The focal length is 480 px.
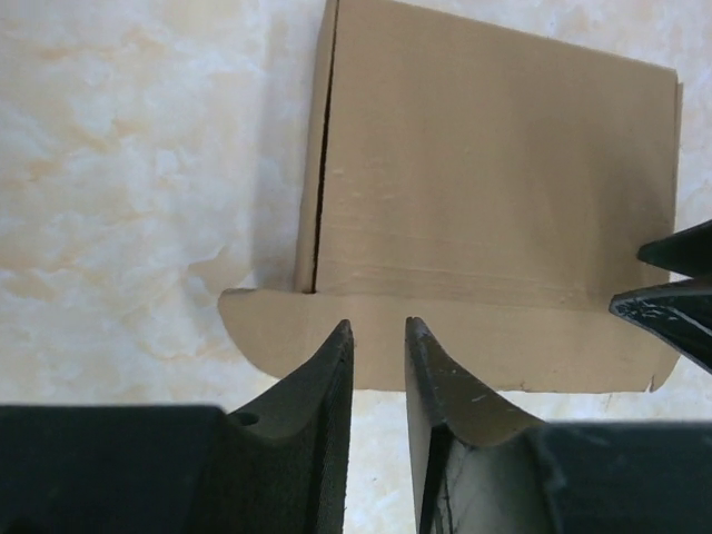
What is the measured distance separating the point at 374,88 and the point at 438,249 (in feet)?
0.342

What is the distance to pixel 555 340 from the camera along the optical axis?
1.020 ft

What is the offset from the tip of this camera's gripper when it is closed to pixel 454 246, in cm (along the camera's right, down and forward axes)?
(5.3, -3.2, 14.7)

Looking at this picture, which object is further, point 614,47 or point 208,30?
point 614,47

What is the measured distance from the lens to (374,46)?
11.31 inches

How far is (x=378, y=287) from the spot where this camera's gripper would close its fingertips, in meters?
0.138

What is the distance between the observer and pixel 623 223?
0.323 metres

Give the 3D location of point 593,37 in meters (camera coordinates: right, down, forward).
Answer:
(0.200, -0.194, 0.391)

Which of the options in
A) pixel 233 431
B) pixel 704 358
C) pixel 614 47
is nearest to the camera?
pixel 233 431

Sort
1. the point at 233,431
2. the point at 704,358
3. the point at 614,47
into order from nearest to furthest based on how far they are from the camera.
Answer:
the point at 233,431
the point at 704,358
the point at 614,47

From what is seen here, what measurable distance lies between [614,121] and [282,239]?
24.5 cm

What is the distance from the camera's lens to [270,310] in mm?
277

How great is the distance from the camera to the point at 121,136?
0.314 m

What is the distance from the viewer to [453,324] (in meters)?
0.297

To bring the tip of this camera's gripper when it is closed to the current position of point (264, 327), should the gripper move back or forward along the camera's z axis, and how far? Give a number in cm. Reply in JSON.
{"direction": "forward", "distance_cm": 13.0}

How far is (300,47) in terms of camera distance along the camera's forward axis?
0.339 metres

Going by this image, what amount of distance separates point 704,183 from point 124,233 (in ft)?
1.572

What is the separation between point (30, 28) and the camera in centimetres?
30.4

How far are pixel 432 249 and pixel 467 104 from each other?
0.096 meters

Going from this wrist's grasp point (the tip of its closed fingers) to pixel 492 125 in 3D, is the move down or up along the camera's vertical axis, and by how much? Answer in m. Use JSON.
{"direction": "up", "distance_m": 0.110}

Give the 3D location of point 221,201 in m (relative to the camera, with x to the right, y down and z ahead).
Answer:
(-0.090, -0.044, 0.327)

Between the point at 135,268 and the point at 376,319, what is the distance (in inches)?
6.29

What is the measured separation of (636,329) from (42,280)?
0.389 m

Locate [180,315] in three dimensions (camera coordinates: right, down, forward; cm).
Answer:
(-11.5, 3.2, 32.2)

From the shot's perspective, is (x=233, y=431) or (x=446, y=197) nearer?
(x=233, y=431)

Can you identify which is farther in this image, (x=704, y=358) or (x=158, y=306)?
(x=158, y=306)

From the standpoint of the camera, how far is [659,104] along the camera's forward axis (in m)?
0.331
